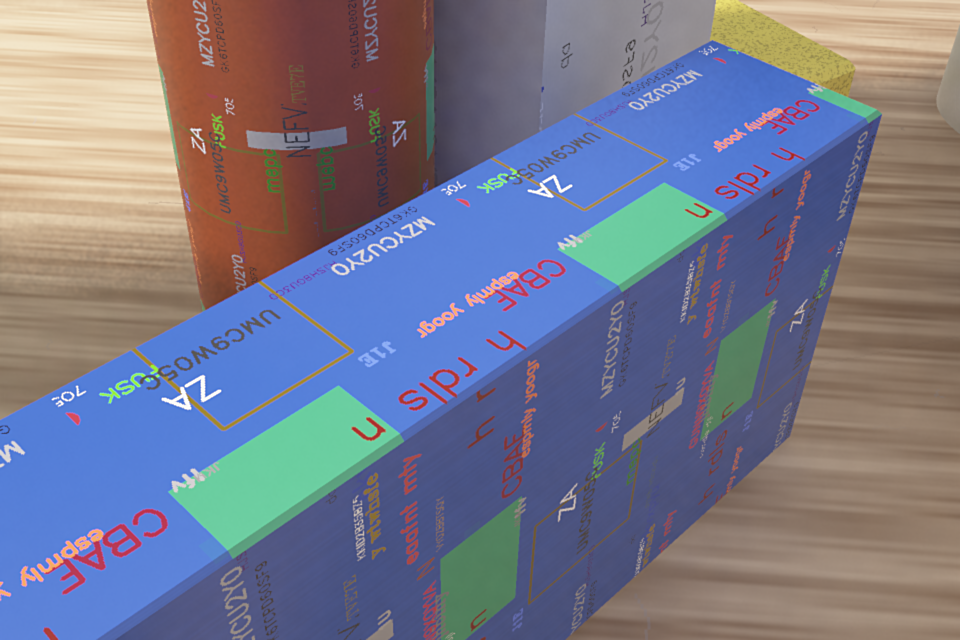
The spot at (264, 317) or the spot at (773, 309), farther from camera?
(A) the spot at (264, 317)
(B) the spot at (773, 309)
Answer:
B
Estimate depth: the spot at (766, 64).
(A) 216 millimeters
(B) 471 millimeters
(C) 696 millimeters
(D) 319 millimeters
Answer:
A
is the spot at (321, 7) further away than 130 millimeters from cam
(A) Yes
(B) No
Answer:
A
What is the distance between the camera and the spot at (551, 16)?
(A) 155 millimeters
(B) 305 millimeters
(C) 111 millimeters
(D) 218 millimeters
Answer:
D
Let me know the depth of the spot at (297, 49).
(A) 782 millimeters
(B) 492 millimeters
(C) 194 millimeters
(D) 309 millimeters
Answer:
C
